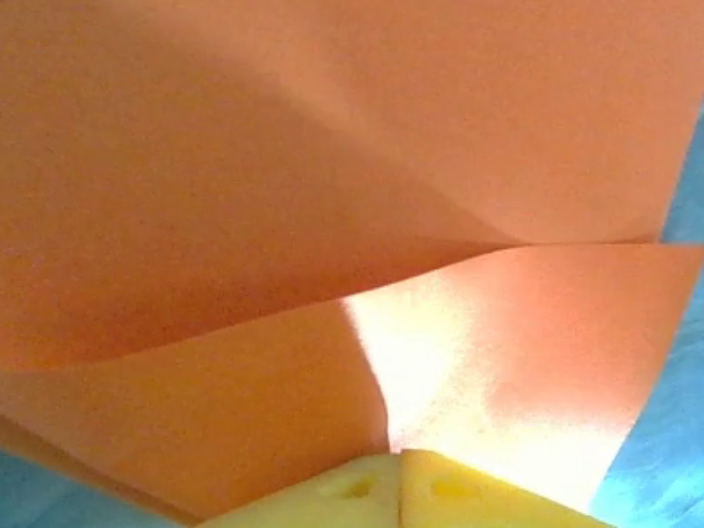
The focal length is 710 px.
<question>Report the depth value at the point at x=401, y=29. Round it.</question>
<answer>7 cm.</answer>
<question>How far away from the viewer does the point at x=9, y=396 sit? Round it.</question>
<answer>6 cm.</answer>
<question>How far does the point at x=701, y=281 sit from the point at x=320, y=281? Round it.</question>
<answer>8 cm.</answer>
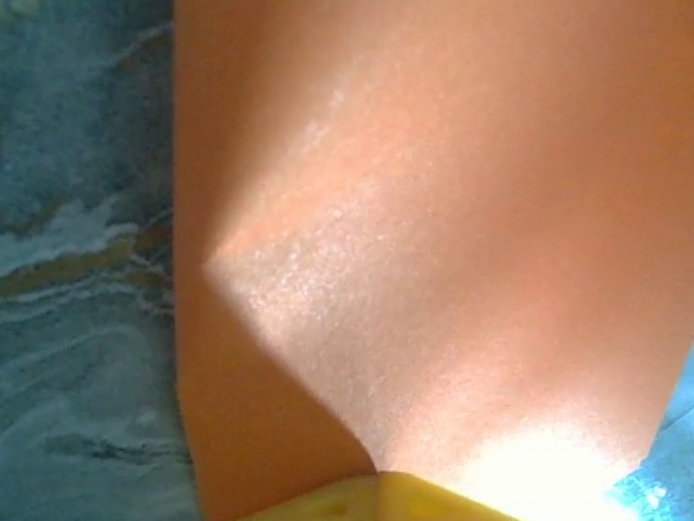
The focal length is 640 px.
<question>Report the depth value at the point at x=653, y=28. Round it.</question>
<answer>8 cm.</answer>
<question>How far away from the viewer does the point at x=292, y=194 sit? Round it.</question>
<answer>6 cm.</answer>
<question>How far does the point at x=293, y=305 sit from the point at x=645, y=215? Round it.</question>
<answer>6 cm.</answer>
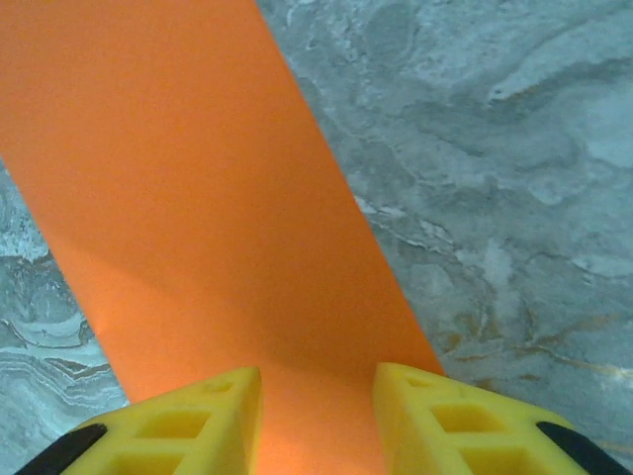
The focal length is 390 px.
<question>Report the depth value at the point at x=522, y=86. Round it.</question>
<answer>7 cm.</answer>
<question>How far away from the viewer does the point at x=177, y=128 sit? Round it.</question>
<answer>10 cm.</answer>
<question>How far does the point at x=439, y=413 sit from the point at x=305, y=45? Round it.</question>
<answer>8 cm.</answer>
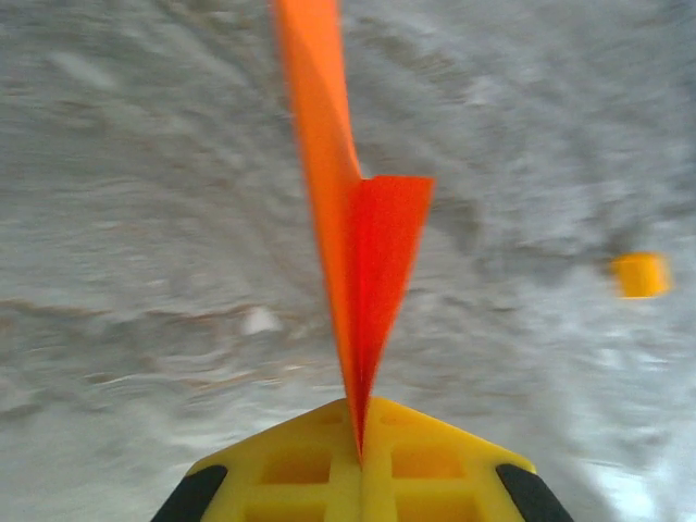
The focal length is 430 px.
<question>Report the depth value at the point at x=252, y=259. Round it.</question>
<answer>28 cm.</answer>
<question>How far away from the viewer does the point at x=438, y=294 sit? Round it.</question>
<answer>34 cm.</answer>
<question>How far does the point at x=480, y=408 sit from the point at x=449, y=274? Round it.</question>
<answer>11 cm.</answer>
